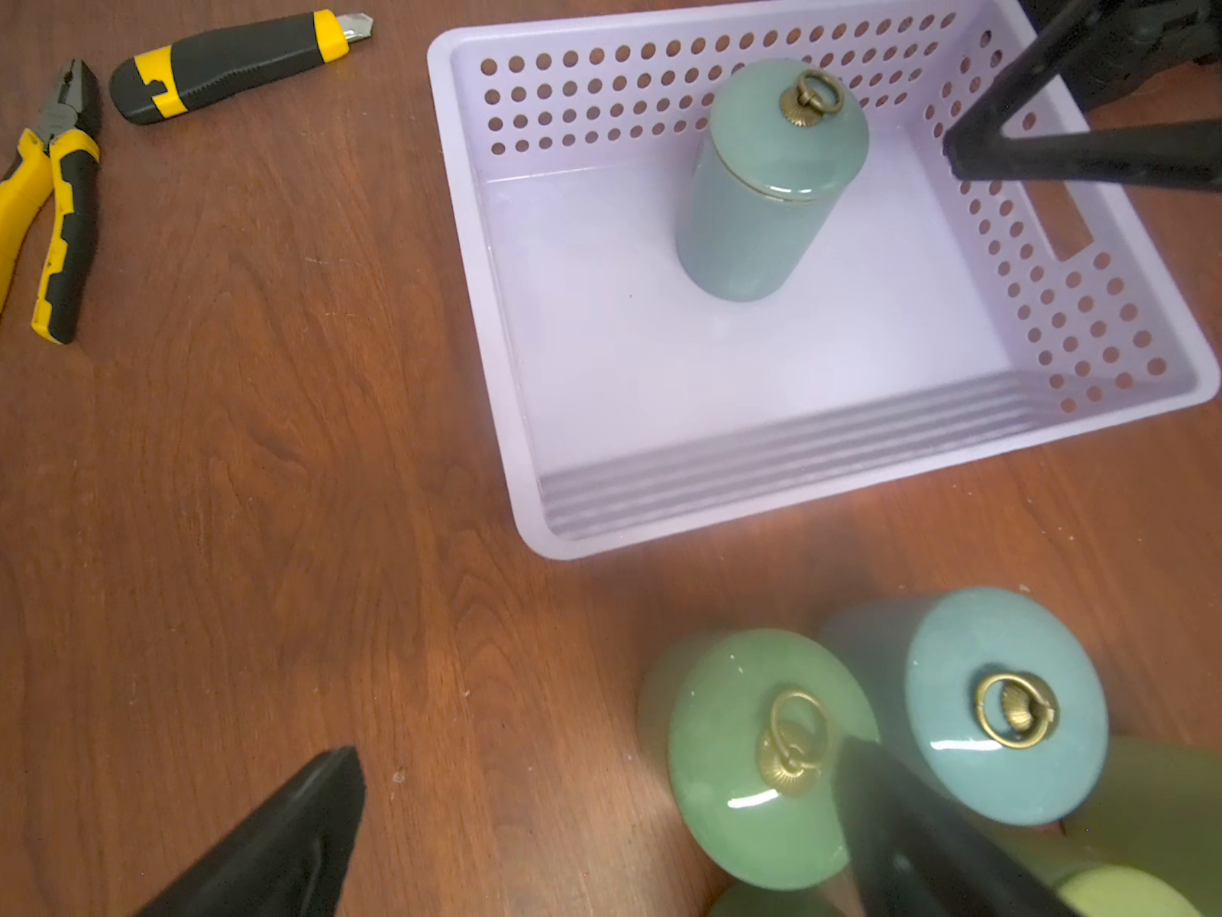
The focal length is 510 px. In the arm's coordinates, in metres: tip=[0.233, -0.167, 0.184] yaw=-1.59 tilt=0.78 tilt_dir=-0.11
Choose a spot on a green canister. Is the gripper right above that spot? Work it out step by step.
Green canister: pixel (754, 704)
Going straight down, the gripper lands at: (572, 686)
Offset right in the image ≈ 0.060 m
Offset up in the image ≈ 0.000 m
Image right, in the arm's axes = (cos(yaw), sin(yaw)) = (cos(-1.59), sin(-1.59)) = (-0.019, -1.000)
Image up, in the arm's axes = (-sin(yaw), cos(yaw)) = (1.000, -0.019)
Move = offset right × image right + offset up × image up = 0.060 × (-0.019, -1.000) + 0.000 × (1.000, -0.019) = (-0.001, -0.060) m
Target = tip + move = (0.233, -0.167) + (-0.001, -0.060) = (0.232, -0.227) m
Length of the move = √((-0.001)² + (-0.060)²) = 0.060 m
Lined up (within 0.02 m)? 0.060 ≥ 0.02, so no
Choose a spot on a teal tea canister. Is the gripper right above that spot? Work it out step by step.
Teal tea canister: pixel (784, 147)
Going straight down, the gripper lands at: (572, 686)
Offset right in the image ≈ 0.094 m
Offset up in the image ≈ 0.230 m
Image right, in the arm's axes = (cos(yaw), sin(yaw)) = (cos(-1.59), sin(-1.59)) = (-0.019, -1.000)
Image up, in the arm's axes = (-sin(yaw), cos(yaw)) = (1.000, -0.019)
Move = offset right × image right + offset up × image up = 0.094 × (-0.019, -1.000) + 0.230 × (1.000, -0.019) = (0.228, -0.098) m
Target = tip + move = (0.233, -0.167) + (0.228, -0.098) = (0.461, -0.265) m
Length of the move = √(0.228² + (-0.098)²) = 0.248 m
Lined up (within 0.02 m)? 0.248 ≥ 0.02, so no
